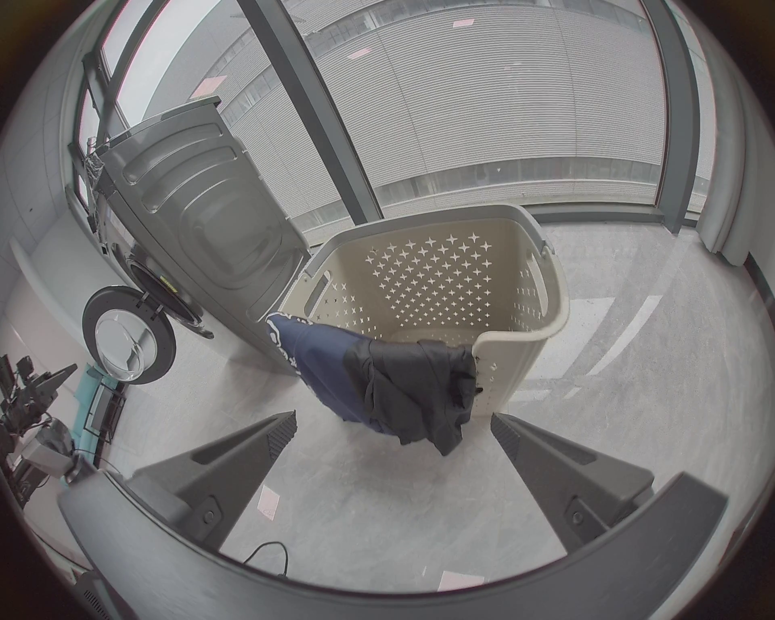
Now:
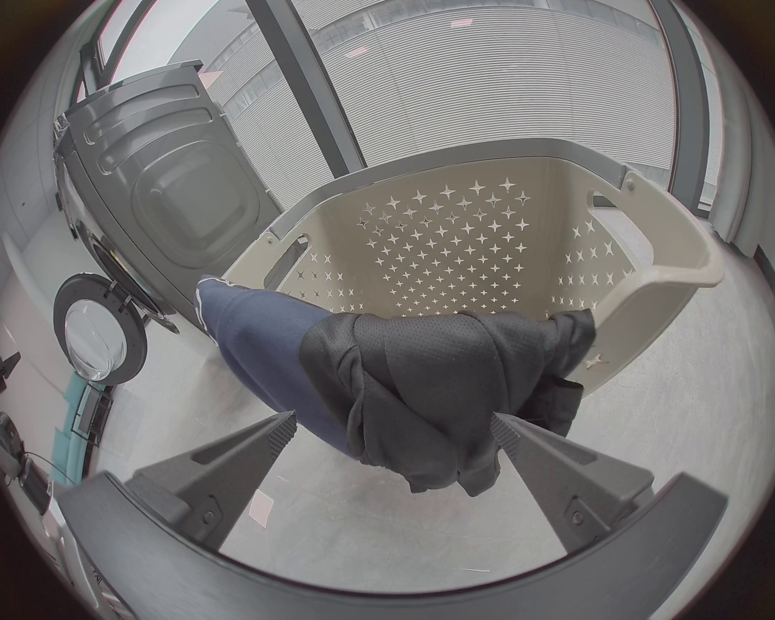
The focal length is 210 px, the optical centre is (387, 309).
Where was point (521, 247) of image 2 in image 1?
[487, 278]
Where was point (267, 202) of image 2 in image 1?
[287, 228]
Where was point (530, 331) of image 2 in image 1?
[443, 353]
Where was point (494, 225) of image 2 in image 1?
[466, 264]
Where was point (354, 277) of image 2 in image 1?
[363, 298]
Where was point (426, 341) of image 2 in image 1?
[400, 355]
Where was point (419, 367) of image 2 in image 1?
[398, 366]
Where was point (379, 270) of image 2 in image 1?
[382, 292]
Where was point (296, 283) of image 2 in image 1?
[323, 308]
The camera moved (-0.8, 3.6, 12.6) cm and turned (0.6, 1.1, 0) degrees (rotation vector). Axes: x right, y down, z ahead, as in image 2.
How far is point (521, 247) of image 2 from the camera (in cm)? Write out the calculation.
Match in image 1: (487, 278)
Lens distortion: too large to triangulate
Depth by eye ≈ 27.9 cm
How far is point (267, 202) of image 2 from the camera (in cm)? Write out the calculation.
Match in image 1: (287, 228)
Lens distortion: too large to triangulate
Depth by eye ≈ 48.8 cm
